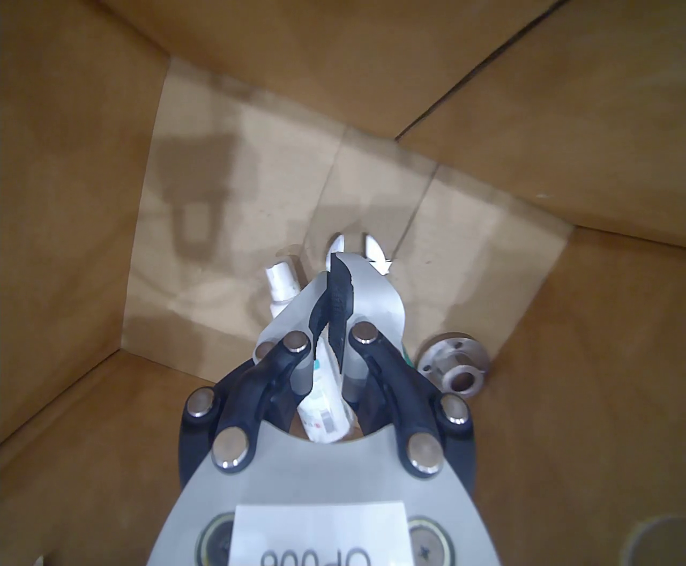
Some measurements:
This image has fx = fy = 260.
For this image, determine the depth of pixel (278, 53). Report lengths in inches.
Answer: 3.8in
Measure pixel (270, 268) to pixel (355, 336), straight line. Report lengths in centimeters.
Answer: 10.6cm
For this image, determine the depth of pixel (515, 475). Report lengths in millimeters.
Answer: 150mm
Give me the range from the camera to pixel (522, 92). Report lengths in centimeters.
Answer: 6.5cm
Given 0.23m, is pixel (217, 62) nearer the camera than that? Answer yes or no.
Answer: Yes
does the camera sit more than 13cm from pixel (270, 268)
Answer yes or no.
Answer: Yes
